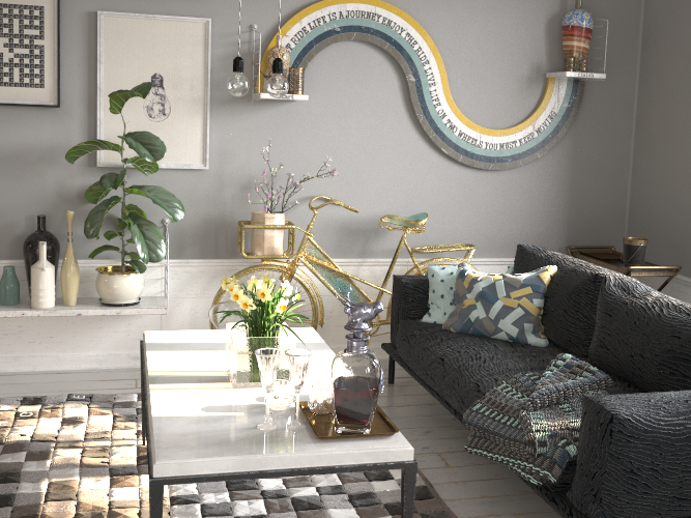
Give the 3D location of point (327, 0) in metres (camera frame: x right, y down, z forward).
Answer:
(-0.10, -1.42, 4.98)

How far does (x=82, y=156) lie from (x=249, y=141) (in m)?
0.88

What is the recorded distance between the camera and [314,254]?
198 inches

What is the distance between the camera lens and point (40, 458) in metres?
3.71

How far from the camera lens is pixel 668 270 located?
491 cm

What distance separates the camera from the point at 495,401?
344 cm

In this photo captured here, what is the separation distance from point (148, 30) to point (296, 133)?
951mm

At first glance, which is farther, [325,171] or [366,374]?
[325,171]

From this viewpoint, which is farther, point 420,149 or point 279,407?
point 420,149

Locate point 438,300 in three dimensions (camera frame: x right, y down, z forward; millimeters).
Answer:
(468, 209, 4584)

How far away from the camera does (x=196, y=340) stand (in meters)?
3.68

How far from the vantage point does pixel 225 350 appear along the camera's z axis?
11.6 ft

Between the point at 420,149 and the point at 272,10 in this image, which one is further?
the point at 420,149

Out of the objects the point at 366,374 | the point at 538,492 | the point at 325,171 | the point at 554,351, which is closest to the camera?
the point at 366,374

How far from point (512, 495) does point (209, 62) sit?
9.03 ft

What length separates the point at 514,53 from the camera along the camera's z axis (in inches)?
209

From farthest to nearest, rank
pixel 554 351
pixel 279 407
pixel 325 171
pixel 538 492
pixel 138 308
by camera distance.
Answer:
pixel 325 171, pixel 138 308, pixel 554 351, pixel 538 492, pixel 279 407

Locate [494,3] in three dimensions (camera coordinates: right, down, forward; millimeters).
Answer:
(865, -1481, 5234)

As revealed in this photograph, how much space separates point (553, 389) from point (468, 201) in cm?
229

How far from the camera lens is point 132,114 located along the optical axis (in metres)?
4.86

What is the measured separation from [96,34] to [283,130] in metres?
1.09

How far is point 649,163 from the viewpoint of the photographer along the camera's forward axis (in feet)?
17.7
